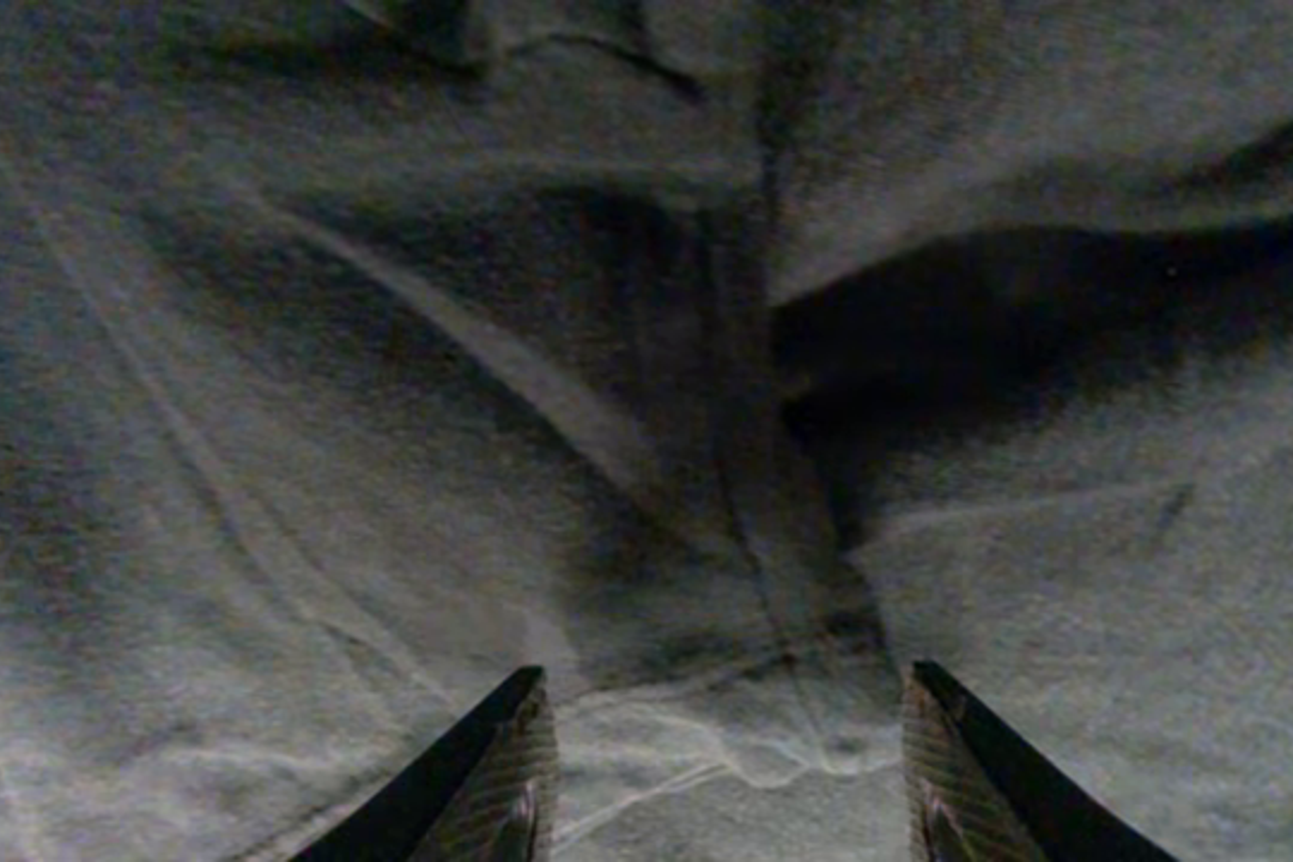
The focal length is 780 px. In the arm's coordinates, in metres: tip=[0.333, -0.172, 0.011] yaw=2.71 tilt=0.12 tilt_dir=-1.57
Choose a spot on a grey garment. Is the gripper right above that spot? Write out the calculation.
Grey garment: pixel (393, 451)
Going straight down, the gripper lands at: (732, 663)
Gap right in the image ≈ -0.041 m
Gap up in the image ≈ 0.031 m
Image right, in the arm's axes = (cos(yaw), sin(yaw)) = (cos(2.71), sin(2.71)) = (-0.908, 0.418)
Image up, in the arm's axes = (-sin(yaw), cos(yaw)) = (-0.418, -0.908)
Move = gap right × image right + gap up × image up = -0.041 × (-0.908, 0.418) + 0.031 × (-0.418, -0.908) = (0.024, -0.045) m
Target = tip + move = (0.333, -0.172) + (0.024, -0.045) = (0.357, -0.217) m
Distance to move = √(0.024² + (-0.045)²) = 0.051 m
Lined up (within 0.02 m)? 0.051 ≥ 0.02, so no
